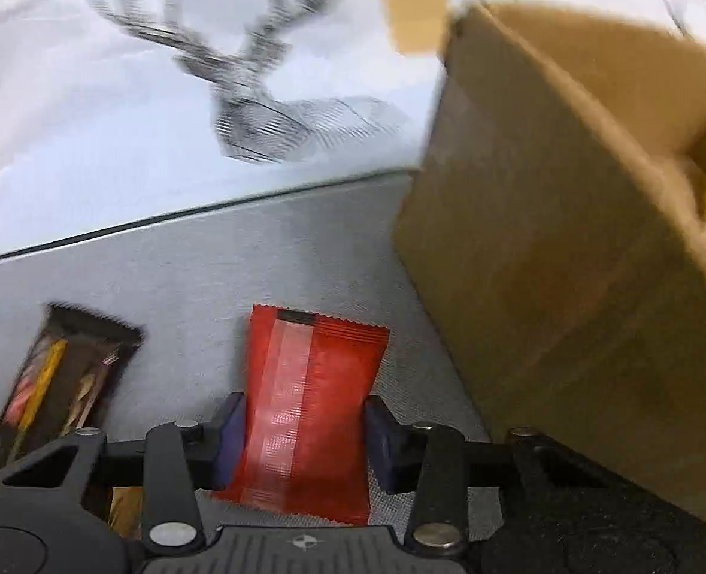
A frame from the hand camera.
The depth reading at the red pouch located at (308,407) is 13 cm.
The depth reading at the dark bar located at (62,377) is 15 cm.
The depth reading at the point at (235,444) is 11 cm.
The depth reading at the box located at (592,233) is 8 cm.
